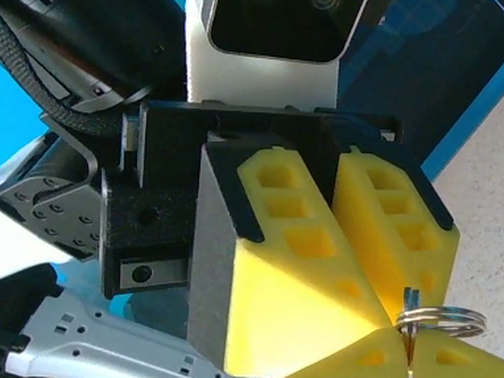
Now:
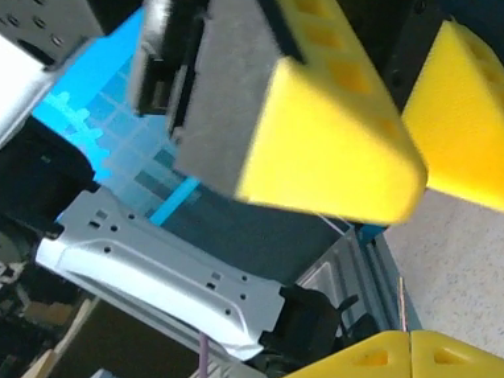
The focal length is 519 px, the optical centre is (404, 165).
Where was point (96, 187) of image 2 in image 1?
[60, 290]
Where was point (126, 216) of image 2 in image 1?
[92, 314]
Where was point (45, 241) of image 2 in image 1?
[12, 355]
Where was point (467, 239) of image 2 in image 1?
hidden
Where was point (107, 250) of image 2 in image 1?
[76, 353]
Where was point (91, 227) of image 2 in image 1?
[58, 333]
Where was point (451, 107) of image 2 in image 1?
hidden
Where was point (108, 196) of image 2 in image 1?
[72, 297]
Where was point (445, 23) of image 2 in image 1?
moved
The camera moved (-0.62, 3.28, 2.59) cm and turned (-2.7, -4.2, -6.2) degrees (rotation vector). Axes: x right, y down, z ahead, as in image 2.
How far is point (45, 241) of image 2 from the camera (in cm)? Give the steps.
Match in image 1: (12, 355)
Lens distortion: too large to triangulate
Depth ≈ 38.9 cm
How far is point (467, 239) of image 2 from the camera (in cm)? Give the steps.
Match in image 1: hidden, so can't triangulate
Depth ≈ 60.6 cm
